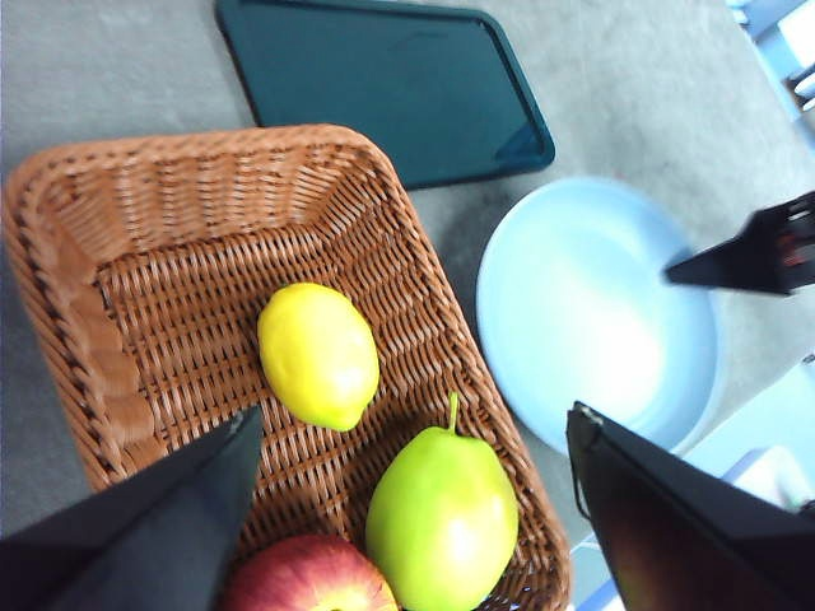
Question: Scrolling through this picture from its upper end, which of the red-yellow apple or the yellow lemon do you come across first?
[A] the red-yellow apple [B] the yellow lemon
Answer: [B] the yellow lemon

Question: To push the brown wicker basket seen at (x=152, y=205) aside, should the gripper travel along the left or right part of the frame?
[A] left [B] right
Answer: [A] left

Question: Suppose a fan blew on the plate seen at (x=586, y=318) from the side that faces the centre of the picture. Which way would it get pushed, left or right?
[A] right [B] left
Answer: [A] right

